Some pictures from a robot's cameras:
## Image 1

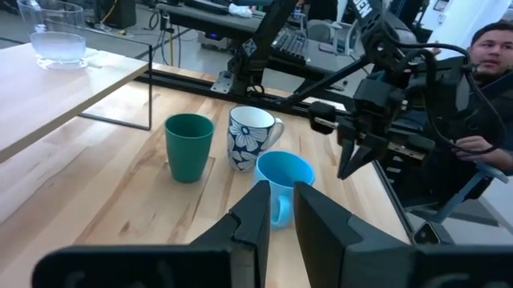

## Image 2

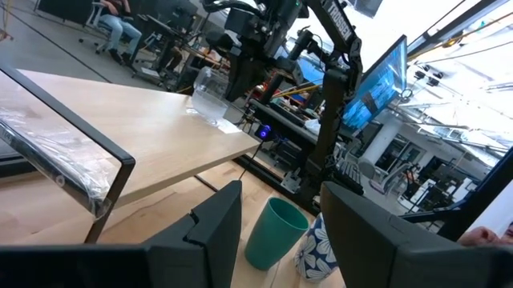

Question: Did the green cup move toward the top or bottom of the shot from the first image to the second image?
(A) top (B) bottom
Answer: (B)

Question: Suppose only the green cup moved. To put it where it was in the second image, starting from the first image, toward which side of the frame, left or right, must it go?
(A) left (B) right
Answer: (B)

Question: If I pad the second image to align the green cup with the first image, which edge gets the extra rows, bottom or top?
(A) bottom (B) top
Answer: (A)

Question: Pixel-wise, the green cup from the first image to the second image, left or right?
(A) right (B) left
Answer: (A)

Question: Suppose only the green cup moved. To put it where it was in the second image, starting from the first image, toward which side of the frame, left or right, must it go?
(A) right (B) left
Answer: (A)

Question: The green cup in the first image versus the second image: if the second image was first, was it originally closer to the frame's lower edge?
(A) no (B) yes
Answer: (B)

